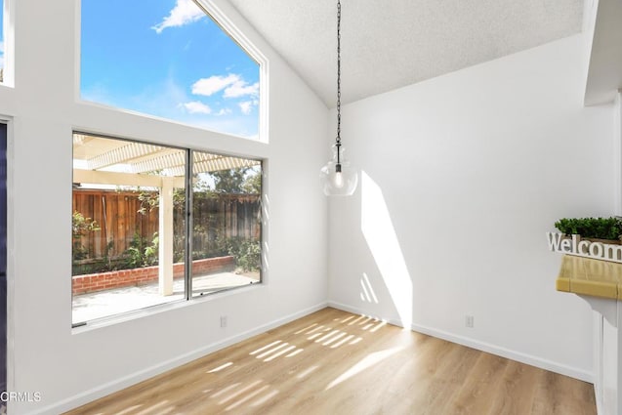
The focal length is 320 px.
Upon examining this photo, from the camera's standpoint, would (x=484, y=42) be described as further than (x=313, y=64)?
No

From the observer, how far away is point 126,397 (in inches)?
97.6

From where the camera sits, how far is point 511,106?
307 cm

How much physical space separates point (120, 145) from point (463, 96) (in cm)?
339

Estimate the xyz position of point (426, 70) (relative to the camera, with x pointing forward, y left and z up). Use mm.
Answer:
(3531, -1290, 1531)

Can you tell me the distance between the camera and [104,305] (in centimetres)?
264

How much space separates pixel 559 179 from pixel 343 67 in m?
2.55

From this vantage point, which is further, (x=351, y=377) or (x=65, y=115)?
(x=351, y=377)

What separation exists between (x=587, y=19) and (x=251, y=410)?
150 inches

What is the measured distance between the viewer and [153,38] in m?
2.92

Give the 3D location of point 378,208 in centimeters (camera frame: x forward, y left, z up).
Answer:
(410, -87, -1)

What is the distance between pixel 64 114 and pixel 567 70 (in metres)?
4.13

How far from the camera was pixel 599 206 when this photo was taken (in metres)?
2.64

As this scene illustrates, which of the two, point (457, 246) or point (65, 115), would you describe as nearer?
point (65, 115)

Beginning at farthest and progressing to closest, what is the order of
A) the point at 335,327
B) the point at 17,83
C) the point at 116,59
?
the point at 335,327
the point at 116,59
the point at 17,83

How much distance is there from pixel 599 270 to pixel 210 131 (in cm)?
323

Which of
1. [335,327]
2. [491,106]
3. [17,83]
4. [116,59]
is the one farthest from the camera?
[335,327]

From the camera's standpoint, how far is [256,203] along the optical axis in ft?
12.5

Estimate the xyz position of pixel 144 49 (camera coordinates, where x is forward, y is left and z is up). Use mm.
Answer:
(2856, 1510, 1430)

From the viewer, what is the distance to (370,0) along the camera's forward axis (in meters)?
2.99

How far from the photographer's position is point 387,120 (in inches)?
158

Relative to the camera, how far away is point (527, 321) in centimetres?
299

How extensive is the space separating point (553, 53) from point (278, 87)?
2816 millimetres
